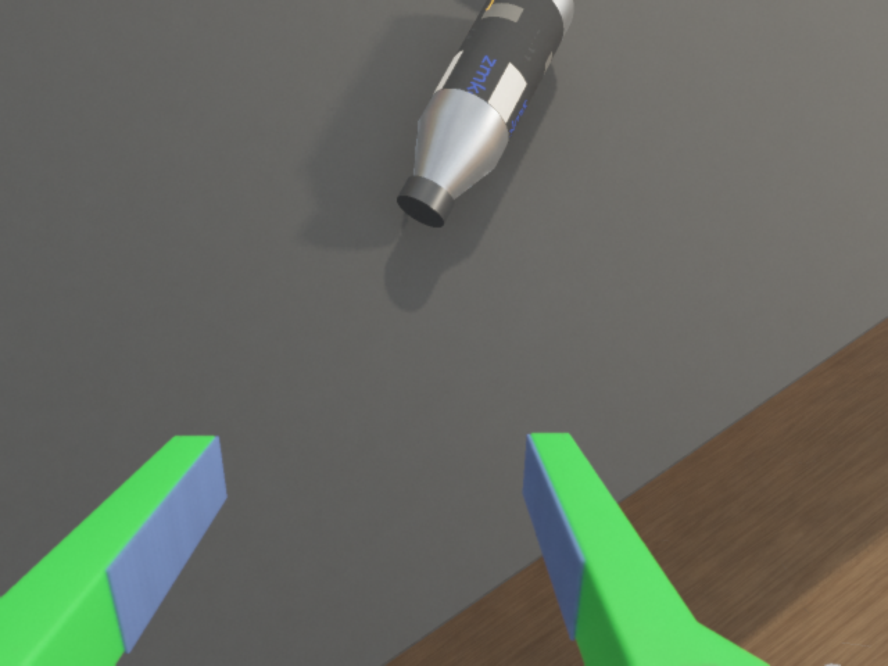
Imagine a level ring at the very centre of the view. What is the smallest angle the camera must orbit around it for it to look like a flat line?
80 deg
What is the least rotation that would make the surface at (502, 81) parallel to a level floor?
22 deg
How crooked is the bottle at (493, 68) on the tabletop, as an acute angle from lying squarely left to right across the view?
63 deg
